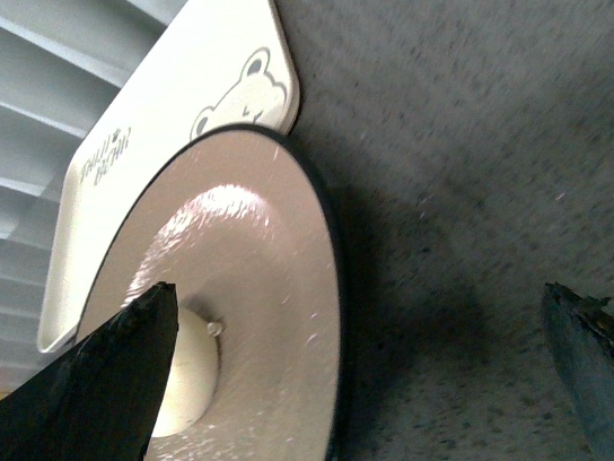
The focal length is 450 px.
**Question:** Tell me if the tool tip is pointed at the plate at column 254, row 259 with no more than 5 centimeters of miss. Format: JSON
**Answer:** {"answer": false}

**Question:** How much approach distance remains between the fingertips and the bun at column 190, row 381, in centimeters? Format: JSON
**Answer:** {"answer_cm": 5.2}

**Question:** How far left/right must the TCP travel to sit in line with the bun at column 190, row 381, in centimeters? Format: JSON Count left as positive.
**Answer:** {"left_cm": 6.1}

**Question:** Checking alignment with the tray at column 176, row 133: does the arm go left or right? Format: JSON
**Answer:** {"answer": "left"}

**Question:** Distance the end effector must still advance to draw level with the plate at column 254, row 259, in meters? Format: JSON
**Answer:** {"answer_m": 0.094}

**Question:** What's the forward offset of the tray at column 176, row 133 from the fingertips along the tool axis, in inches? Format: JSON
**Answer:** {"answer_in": 11.1}

